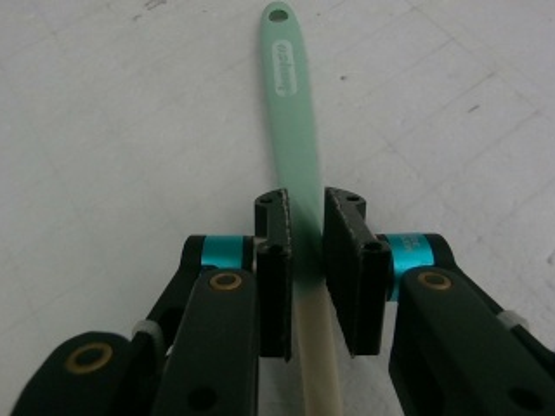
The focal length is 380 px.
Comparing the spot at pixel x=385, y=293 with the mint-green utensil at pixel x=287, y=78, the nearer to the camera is the spot at pixel x=385, y=293.
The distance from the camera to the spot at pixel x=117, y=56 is 14 cm.
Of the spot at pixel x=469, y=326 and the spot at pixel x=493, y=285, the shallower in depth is the spot at pixel x=469, y=326.
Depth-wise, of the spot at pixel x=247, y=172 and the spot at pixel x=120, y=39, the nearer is the spot at pixel x=247, y=172.
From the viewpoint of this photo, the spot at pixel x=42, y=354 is 10 cm away.
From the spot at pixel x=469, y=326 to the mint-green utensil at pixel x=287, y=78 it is 10 cm.
